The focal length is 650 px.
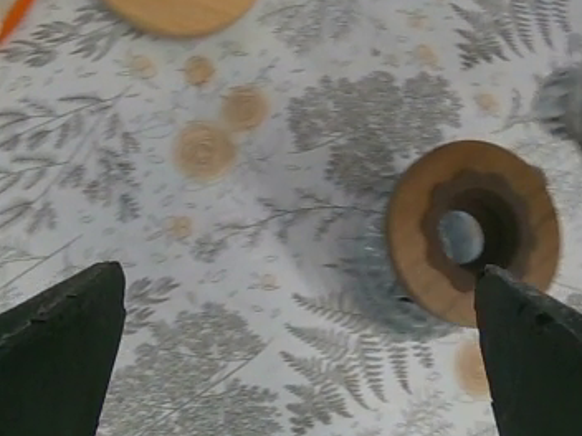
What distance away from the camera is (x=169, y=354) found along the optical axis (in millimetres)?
397

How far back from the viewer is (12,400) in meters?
0.095

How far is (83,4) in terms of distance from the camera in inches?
16.41

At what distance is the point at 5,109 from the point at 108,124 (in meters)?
0.061

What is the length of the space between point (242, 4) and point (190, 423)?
266 mm

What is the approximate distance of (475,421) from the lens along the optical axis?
435mm

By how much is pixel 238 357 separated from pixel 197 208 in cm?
9.7

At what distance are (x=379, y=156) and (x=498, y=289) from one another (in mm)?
323

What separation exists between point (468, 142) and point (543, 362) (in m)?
0.254

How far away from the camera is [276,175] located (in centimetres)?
43.0

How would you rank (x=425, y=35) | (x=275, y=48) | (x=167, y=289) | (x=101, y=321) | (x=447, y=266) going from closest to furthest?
(x=101, y=321) → (x=447, y=266) → (x=167, y=289) → (x=275, y=48) → (x=425, y=35)

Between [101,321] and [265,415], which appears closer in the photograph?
[101,321]

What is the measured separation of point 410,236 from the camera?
329 millimetres

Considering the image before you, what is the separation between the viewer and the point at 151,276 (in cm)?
40.1

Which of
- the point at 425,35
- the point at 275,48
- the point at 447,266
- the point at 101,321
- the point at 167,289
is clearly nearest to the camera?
the point at 101,321

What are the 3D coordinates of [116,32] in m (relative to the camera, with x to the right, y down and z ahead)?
(-0.114, -0.122, 0.419)

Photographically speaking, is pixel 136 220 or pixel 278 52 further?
pixel 278 52

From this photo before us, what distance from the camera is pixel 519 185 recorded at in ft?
1.139

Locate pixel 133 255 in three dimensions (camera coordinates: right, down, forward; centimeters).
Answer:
(-9.7, 2.3, 40.1)

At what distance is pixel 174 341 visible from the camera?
0.399 meters

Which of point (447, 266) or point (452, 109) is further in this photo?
point (452, 109)

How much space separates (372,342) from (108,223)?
0.611 feet

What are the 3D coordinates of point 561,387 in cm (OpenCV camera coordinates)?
(4.2, 2.6, 9.9)
